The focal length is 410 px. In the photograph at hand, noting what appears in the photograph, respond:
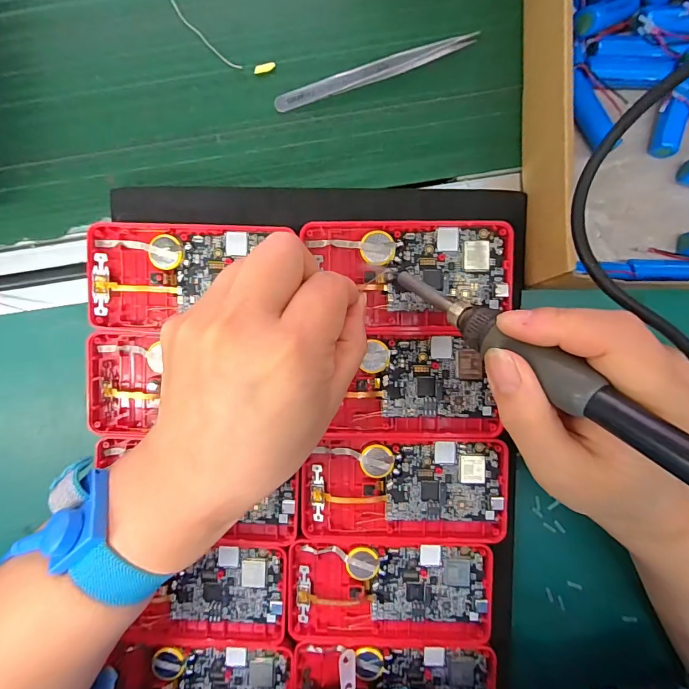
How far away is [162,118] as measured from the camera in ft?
0.856

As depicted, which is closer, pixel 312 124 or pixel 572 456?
pixel 572 456

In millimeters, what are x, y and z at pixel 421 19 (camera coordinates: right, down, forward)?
(48, -202, 254)

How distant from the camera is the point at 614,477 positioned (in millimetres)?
152

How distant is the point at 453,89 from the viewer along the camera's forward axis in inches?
10.03

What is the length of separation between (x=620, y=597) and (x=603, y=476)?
17.8 centimetres

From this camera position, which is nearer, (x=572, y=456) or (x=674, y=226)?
(x=572, y=456)

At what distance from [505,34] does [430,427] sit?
0.797 feet

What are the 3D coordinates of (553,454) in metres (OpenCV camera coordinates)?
(0.079, 0.042, 0.155)

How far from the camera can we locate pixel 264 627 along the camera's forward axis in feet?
0.826

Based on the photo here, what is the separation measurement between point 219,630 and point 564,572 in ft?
0.731

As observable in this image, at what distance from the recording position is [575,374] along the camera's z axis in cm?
14.8

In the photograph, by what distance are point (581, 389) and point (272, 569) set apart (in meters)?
0.204

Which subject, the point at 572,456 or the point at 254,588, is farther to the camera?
the point at 254,588

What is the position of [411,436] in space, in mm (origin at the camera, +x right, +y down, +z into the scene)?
(40, 55, 243)

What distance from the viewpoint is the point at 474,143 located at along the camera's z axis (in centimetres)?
25.7

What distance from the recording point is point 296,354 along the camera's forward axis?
0.139 meters

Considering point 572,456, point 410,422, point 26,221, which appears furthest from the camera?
point 26,221

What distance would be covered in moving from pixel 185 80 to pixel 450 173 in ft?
0.581

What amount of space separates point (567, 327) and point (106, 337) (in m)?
0.243

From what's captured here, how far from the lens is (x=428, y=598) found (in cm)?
24.8

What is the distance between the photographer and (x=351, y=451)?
24.5 centimetres

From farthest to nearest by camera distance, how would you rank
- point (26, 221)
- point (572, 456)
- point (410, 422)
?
point (26, 221) → point (410, 422) → point (572, 456)
